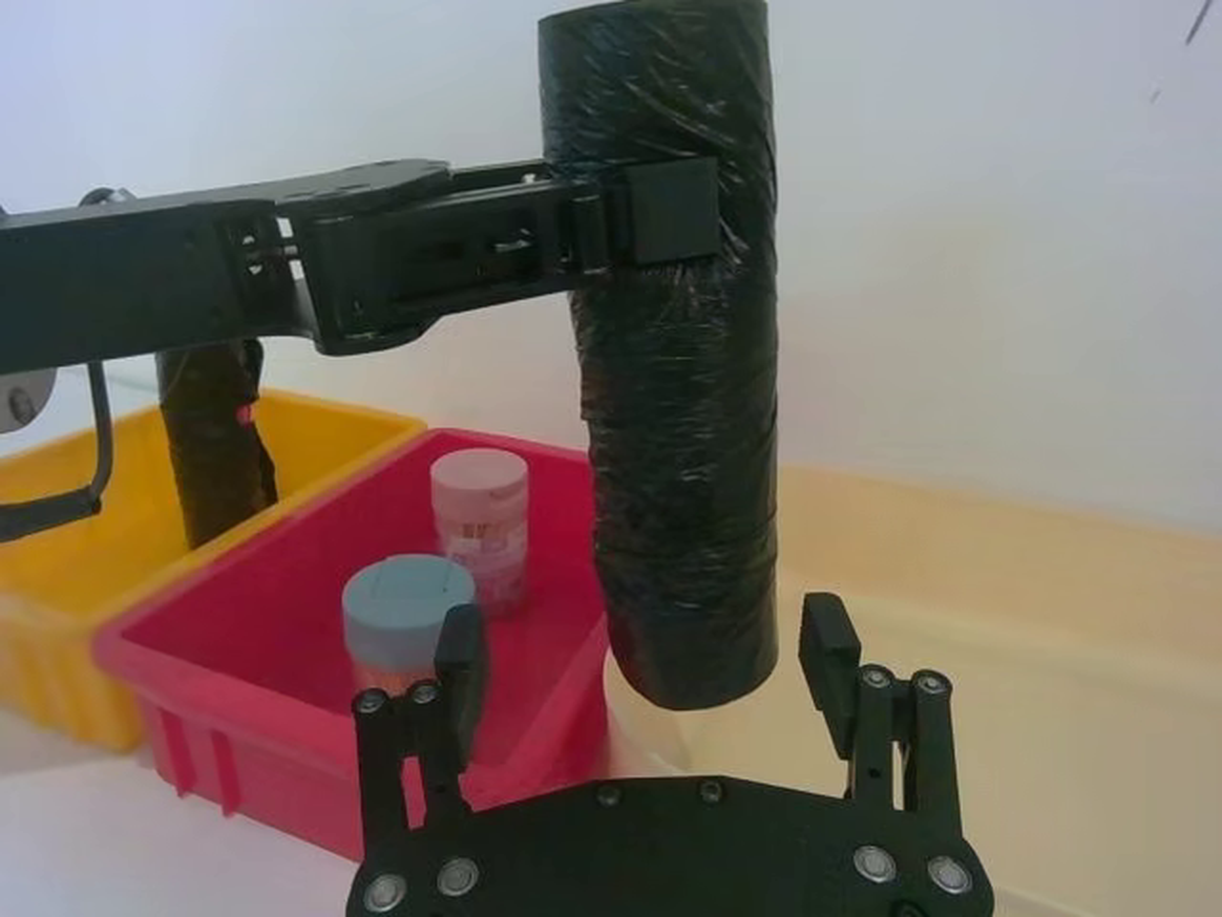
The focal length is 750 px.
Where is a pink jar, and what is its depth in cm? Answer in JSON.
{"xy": [482, 491], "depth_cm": 37.4}
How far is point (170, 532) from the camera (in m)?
0.47
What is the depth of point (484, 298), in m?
0.13
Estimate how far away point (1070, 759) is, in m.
0.34
